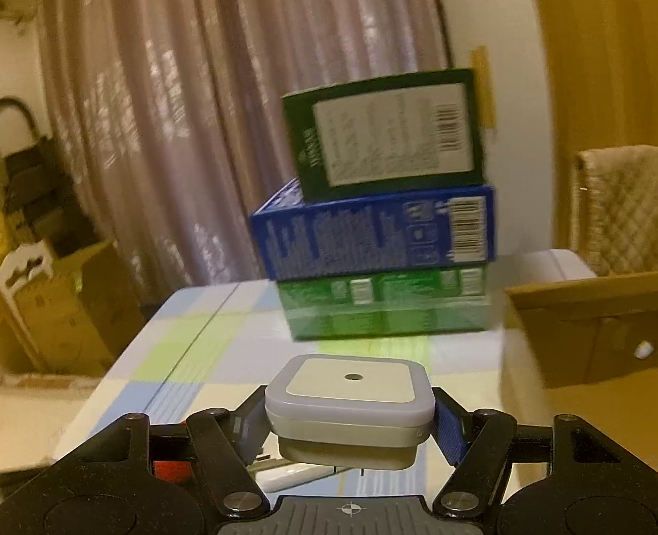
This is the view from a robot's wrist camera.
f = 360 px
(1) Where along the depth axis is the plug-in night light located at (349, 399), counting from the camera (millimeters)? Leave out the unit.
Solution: 108
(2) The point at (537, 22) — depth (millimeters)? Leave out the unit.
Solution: 434
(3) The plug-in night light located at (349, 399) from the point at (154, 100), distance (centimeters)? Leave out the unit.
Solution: 162.9
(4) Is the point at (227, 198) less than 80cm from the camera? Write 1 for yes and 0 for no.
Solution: 0
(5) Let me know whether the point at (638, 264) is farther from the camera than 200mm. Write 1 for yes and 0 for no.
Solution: 1
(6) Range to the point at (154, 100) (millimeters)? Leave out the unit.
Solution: 1339
